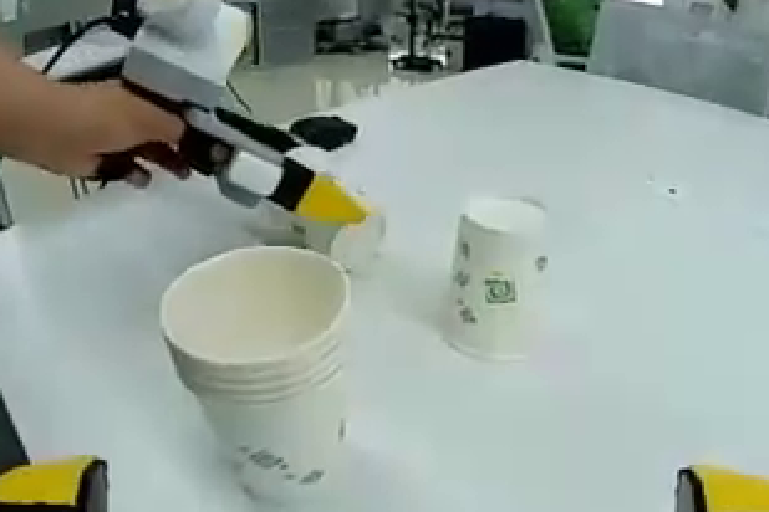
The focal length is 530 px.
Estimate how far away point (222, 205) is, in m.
0.505
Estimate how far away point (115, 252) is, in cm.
42.3
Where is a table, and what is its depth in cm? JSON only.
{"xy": [760, 326], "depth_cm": 31.8}
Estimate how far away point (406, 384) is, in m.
0.291
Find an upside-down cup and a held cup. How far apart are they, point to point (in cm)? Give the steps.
Upside-down cup: pixel (498, 277), depth ~ 28.8 cm
Held cup: pixel (344, 239), depth ~ 37.6 cm
Difference across the image ~ 9.4 cm
Depth difference = 37.6 - 28.8 = 8.8 cm
Total distance = sqrt(difference across the image**2 + depth difference**2) = sqrt(9.4**2 + 8.8**2) = 12.9 cm
